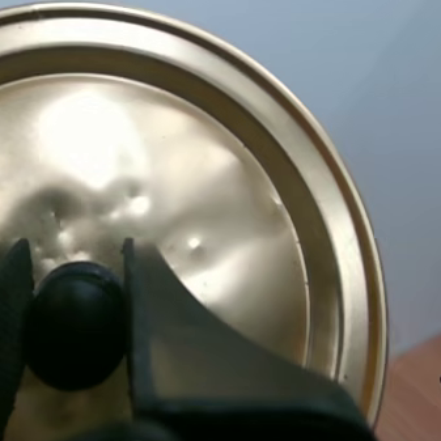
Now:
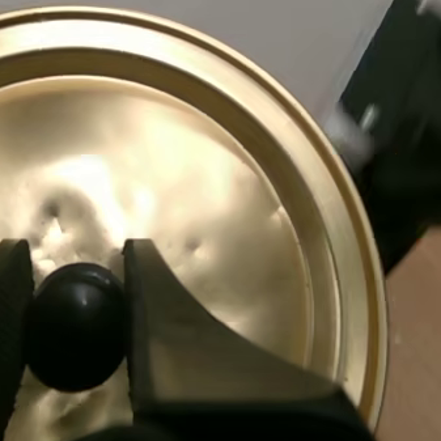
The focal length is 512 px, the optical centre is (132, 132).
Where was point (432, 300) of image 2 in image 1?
out of view
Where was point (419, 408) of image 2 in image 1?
out of view
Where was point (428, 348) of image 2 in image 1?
out of view
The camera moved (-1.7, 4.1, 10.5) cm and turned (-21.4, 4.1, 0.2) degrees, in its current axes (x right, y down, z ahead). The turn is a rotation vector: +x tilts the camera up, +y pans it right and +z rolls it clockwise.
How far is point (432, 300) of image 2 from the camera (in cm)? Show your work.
Same point in image 1: out of view, so can't triangulate
Estimated depth ~ 45.6 cm
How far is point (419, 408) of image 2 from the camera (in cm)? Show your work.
Same point in image 1: out of view, so can't triangulate
Estimated depth ~ 39.7 cm
